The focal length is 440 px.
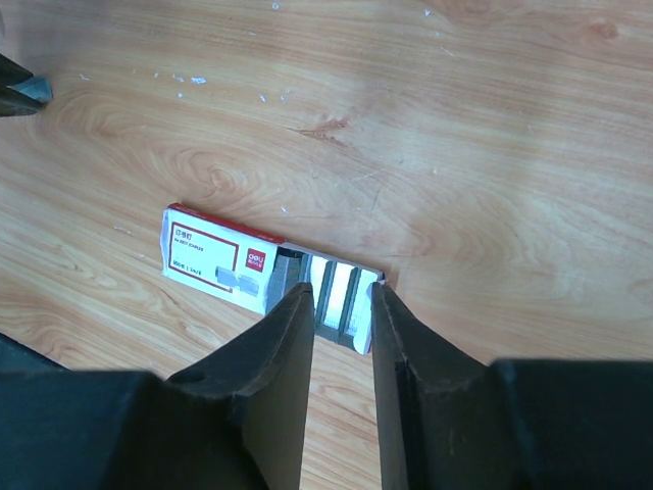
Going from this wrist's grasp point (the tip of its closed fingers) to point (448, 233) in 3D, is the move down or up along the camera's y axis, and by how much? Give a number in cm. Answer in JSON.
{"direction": "up", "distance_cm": 2.2}

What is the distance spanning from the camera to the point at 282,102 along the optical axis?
20.4 cm

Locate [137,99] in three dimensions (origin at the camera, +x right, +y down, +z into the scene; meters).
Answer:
(-0.102, -0.078, 0.238)

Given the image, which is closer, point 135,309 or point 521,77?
point 521,77

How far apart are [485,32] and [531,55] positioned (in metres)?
0.02

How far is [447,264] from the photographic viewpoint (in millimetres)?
189

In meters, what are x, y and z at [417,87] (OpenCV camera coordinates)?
(0.038, -0.065, 0.179)

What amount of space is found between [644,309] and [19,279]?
369 mm

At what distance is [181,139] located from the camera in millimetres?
232

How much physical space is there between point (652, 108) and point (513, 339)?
0.10 meters

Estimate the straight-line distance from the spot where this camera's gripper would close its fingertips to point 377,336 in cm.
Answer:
4.3

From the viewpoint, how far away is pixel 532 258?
175 millimetres

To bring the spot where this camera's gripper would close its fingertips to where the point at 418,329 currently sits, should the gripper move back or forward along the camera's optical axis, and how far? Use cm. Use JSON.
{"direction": "back", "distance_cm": 4.9}

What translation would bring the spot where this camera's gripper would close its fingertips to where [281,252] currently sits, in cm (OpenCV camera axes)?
(-2.1, -1.4, 6.1)

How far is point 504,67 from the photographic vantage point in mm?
164

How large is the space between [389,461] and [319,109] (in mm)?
153

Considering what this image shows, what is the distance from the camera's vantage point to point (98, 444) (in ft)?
0.10

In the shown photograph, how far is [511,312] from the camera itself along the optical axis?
0.599 feet

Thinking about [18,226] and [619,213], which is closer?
[619,213]

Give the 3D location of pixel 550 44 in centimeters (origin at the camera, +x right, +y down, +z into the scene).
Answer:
(8.2, -7.4, 15.7)

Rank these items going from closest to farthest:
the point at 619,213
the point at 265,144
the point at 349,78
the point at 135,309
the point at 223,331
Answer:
the point at 619,213 < the point at 349,78 < the point at 265,144 < the point at 223,331 < the point at 135,309

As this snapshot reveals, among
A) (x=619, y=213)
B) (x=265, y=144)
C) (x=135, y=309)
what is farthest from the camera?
(x=135, y=309)

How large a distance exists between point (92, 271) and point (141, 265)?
0.141 feet

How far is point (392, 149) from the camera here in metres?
0.19

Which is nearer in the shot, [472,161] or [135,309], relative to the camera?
[472,161]

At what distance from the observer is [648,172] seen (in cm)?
15.3

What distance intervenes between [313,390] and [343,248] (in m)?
0.08
